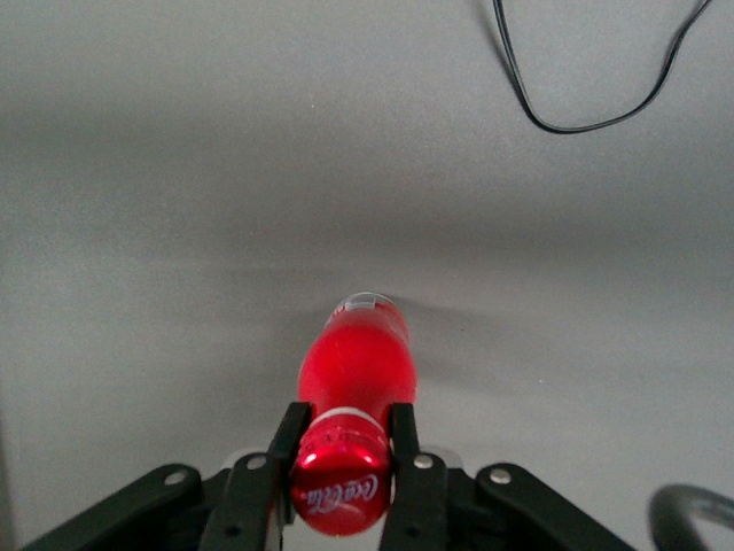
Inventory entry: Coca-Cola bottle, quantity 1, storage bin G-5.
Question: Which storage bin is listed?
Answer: Bin G-5

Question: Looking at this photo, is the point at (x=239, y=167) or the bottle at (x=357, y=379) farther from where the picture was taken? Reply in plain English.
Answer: Out of the point at (x=239, y=167) and the bottle at (x=357, y=379), the one further from the camera is the point at (x=239, y=167).

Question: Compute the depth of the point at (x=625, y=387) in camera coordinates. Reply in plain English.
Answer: The range from the camera to the point at (x=625, y=387) is 29.5 cm.

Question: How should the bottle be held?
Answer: Grip it firmly enough that it doesn't slip, but gently enough not to dent it.

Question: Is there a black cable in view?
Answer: Yes, a thin black cable loops down at the upper right.

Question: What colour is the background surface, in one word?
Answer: Grey

